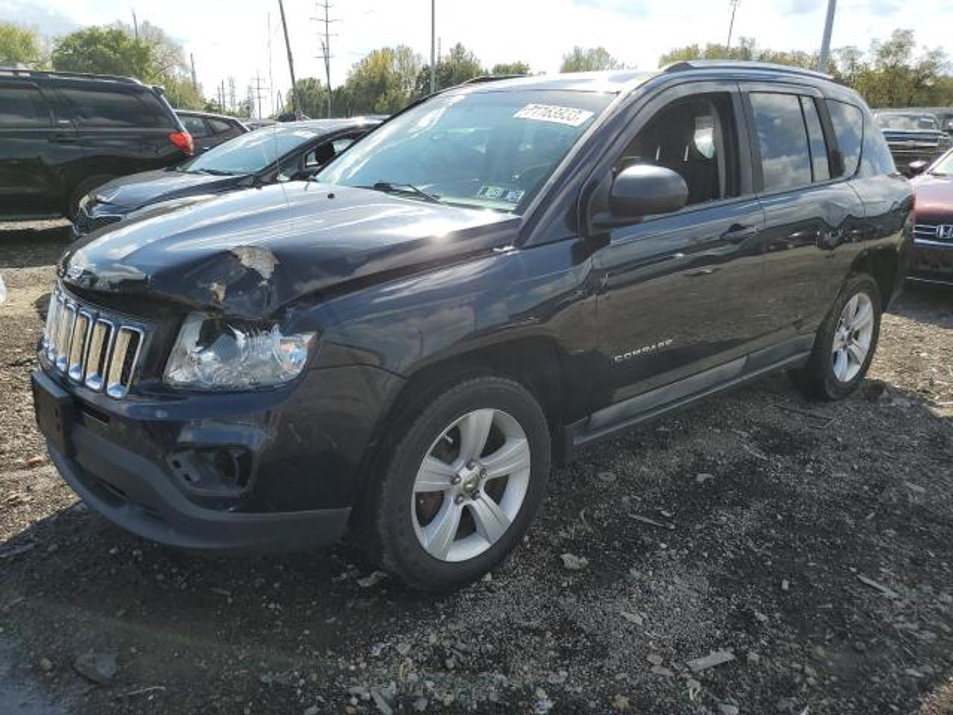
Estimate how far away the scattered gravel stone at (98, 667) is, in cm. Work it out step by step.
Endpoints: (72, 666), (119, 666)
Real span ≈ 14.1 cm
Span in pixels = 119 − 72 = 47 px
Focal length ≈ 760 px
Distance from the camera = focal length × real span ÷ span in pixels = 760 × 14.1 ÷ 47 = 228.0 cm
